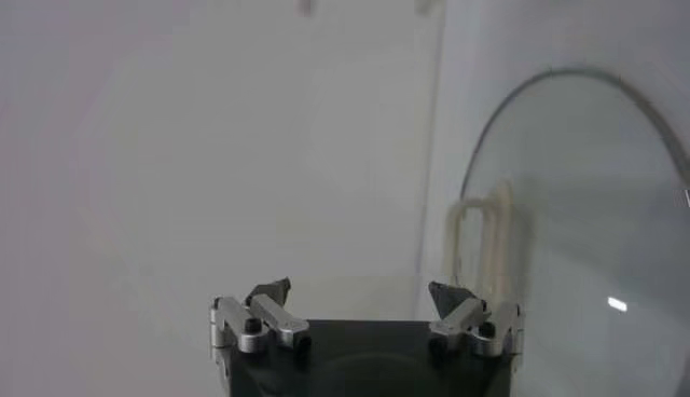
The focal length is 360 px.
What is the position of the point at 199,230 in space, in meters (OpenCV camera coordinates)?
(-0.236, 0.049, 0.570)

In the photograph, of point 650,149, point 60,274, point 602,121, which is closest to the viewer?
point 650,149

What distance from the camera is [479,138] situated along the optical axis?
37.9 cm

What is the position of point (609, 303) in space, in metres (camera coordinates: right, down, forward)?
(0.154, 0.060, 0.205)

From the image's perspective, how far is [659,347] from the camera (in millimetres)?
175

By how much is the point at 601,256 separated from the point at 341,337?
169 millimetres

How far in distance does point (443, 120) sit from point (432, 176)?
85mm

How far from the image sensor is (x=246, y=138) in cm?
55.0

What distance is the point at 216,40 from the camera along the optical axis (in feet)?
1.718

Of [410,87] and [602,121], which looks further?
[410,87]

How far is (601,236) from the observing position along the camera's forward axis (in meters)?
0.213

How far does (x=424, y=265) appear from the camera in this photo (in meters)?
0.565

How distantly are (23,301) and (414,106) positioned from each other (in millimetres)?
706

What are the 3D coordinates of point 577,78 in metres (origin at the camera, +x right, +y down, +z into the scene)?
(0.158, -0.083, 0.240)

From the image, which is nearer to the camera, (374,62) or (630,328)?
(630,328)

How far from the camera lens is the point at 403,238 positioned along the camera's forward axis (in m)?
0.589

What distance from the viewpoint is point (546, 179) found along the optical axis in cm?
26.8

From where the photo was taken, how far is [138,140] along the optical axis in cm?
54.1

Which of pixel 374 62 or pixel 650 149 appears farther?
pixel 374 62

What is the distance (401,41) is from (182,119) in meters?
0.354

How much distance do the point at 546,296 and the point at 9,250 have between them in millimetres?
748

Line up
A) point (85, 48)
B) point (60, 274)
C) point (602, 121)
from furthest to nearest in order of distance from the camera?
point (60, 274)
point (85, 48)
point (602, 121)

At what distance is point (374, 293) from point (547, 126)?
411mm
